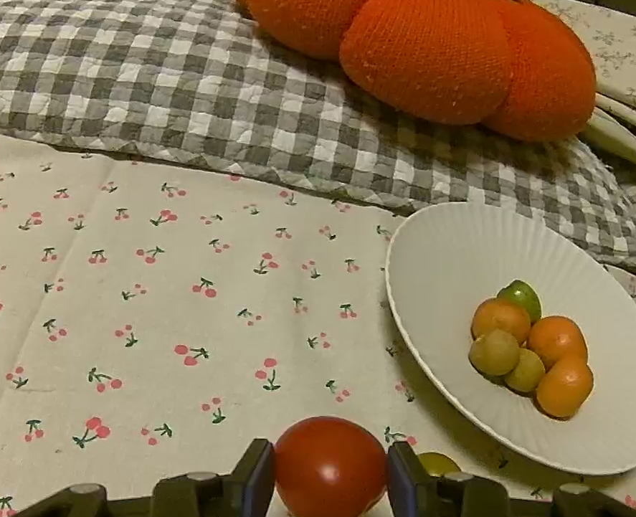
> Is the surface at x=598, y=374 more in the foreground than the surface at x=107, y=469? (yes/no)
No.
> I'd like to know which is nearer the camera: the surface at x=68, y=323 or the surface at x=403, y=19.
The surface at x=68, y=323.
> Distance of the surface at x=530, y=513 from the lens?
Around 9.0 centimetres.
